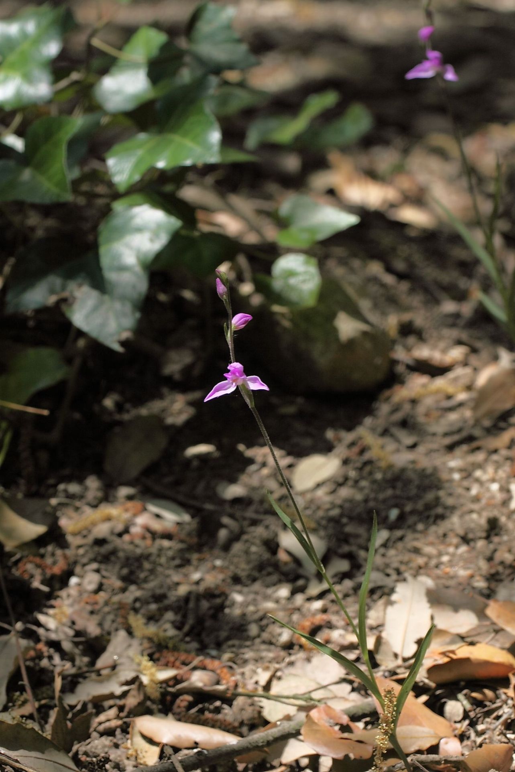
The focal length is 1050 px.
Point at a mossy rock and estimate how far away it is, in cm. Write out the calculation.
Position in the image: (321, 344)
Endpoints: (247, 328), (389, 359)
Size in the image = √((389 - 247)² + (359 - 328)²) = 145 px
Real size ≈ 11.0 cm
Depth = focal length × real size / size in the image = 1050 × 11.0 / 145 = 79.7 cm
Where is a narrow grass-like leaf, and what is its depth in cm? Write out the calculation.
Position in the image: (365, 595)
Endpoints: (371, 677), (374, 512)
Size in the image = √((374 - 371)² + (677 - 512)²) = 165 px
Real size ≈ 8.4 cm
Depth = focal length × real size / size in the image = 1050 × 8.4 / 165 = 53.5 cm
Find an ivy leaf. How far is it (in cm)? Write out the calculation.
Position in the image: (171, 141)
Endpoints: (112, 179), (209, 111)
Size in the image = √((209 - 112)² + (179 - 111)²) = 118 px
Real size ≈ 7.8 cm
Depth = focal length × real size / size in the image = 1050 × 7.8 / 118 = 69.4 cm
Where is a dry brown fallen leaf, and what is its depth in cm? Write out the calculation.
Position in the image: (183, 732)
Endpoints: (134, 723), (236, 742)
Size in the image = √((236 - 134)² + (742 - 723)²) = 104 px
Real size ≈ 5.8 cm
Depth = focal length × real size / size in the image = 1050 × 5.8 / 104 = 58.6 cm
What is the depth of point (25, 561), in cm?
67.5
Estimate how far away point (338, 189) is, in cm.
103.3
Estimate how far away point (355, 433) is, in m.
0.77
